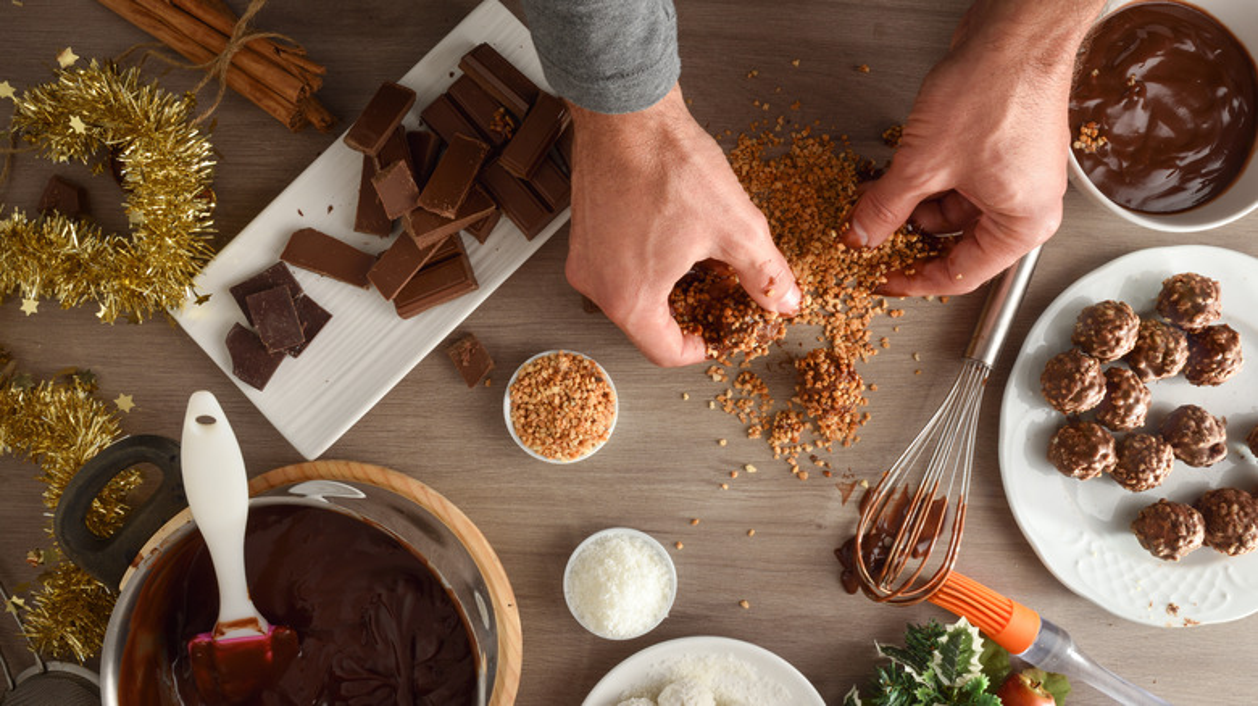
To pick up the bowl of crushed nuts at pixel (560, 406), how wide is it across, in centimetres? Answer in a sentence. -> From the image, the width of the bowl of crushed nuts at pixel (560, 406) is estimated at 6.6 cm.
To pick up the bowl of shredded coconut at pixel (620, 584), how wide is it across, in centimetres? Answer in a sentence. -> From the image, the width of the bowl of shredded coconut at pixel (620, 584) is estimated at 6.5 cm.
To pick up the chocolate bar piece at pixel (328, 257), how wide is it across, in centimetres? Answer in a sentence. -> From the image, the width of the chocolate bar piece at pixel (328, 257) is estimated at 2.1 cm.
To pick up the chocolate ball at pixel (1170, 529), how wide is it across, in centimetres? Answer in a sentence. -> From the image, the width of the chocolate ball at pixel (1170, 529) is estimated at 4.2 cm.
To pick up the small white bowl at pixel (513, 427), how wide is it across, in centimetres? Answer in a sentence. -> From the image, the width of the small white bowl at pixel (513, 427) is estimated at 6.8 cm.
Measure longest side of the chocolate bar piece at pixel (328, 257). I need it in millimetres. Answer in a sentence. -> Measured along its longest side, the chocolate bar piece at pixel (328, 257) is about 47 mm.
